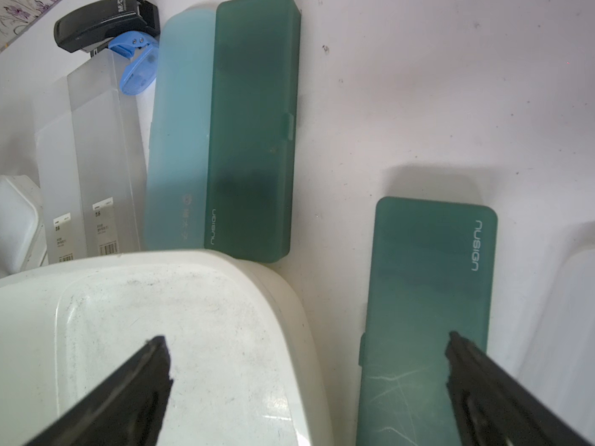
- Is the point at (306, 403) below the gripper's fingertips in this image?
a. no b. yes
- b
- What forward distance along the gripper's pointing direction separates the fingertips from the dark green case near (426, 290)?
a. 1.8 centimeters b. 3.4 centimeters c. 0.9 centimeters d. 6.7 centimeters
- d
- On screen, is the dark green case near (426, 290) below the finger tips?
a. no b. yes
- a
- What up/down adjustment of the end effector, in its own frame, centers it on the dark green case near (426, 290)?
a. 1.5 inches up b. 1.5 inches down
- b
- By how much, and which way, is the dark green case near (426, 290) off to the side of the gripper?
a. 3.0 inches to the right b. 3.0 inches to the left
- a
